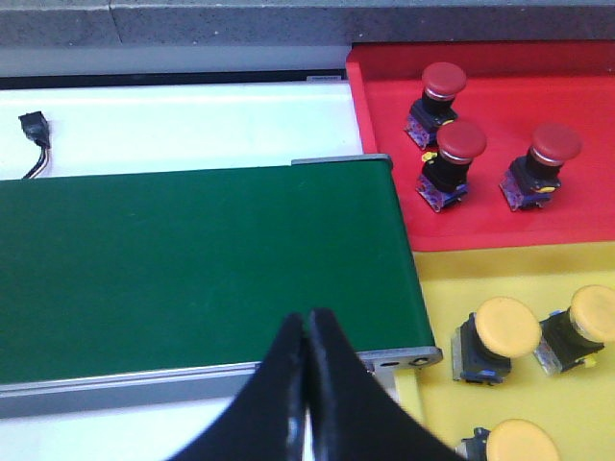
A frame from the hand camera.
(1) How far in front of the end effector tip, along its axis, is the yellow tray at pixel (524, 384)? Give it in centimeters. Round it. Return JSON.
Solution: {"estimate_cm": 18}
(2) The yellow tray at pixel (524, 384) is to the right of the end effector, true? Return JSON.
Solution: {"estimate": true}
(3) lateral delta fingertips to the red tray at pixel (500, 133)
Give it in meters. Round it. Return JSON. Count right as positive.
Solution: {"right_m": 0.19}
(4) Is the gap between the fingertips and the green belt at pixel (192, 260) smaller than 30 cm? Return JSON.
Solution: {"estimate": true}
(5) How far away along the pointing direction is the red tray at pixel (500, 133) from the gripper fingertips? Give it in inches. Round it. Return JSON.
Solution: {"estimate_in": 15}
